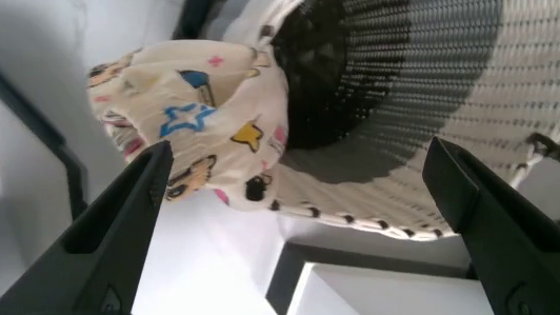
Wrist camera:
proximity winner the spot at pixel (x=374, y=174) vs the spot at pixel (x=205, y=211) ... spot at pixel (x=374, y=174)
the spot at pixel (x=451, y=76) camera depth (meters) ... 0.534
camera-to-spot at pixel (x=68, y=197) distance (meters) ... 0.394
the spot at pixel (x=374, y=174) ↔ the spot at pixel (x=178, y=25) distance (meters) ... 0.403
